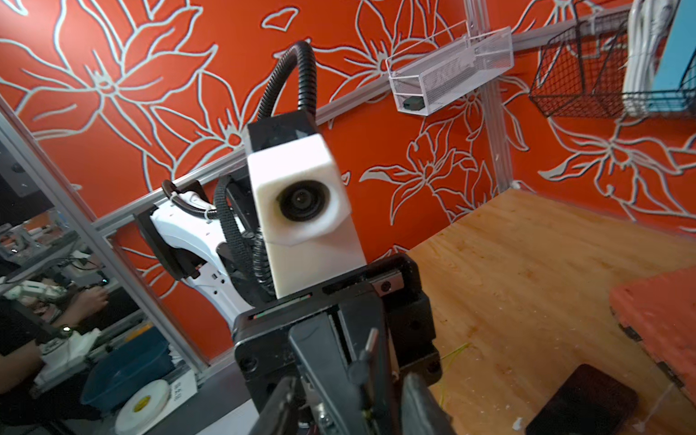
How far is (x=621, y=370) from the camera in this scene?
435mm

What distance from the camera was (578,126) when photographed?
692 millimetres

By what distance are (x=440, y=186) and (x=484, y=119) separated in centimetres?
22.1

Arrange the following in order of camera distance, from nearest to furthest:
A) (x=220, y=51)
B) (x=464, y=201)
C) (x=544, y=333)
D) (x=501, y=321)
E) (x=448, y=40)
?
(x=544, y=333), (x=501, y=321), (x=220, y=51), (x=448, y=40), (x=464, y=201)

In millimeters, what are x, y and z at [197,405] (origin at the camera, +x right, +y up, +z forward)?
(-348, -404, 712)

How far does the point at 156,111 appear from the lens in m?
0.62

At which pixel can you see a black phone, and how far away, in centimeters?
[582, 420], 40.4 centimeters

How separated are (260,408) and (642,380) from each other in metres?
0.53

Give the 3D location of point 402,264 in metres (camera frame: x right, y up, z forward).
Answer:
(0.033, -0.026, 0.185)

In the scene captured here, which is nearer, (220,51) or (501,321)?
(501,321)

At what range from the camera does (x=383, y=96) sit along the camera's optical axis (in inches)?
30.28

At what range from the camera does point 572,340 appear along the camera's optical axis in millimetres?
495

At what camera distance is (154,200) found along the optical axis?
65.7 cm

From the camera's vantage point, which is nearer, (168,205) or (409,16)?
(168,205)

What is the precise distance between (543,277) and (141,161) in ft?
2.79

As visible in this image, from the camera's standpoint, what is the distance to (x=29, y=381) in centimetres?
106.6

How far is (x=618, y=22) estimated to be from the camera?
20.46 inches

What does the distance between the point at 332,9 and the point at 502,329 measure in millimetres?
703
